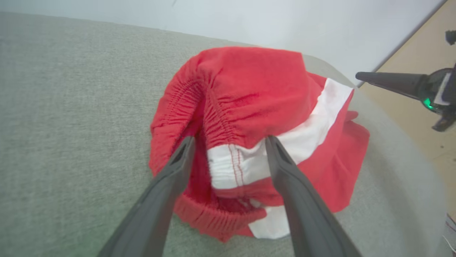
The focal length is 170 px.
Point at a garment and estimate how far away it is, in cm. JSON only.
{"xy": [249, 89], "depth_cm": 10.9}
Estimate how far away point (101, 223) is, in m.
0.100
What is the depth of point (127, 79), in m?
0.174
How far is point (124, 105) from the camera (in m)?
0.153
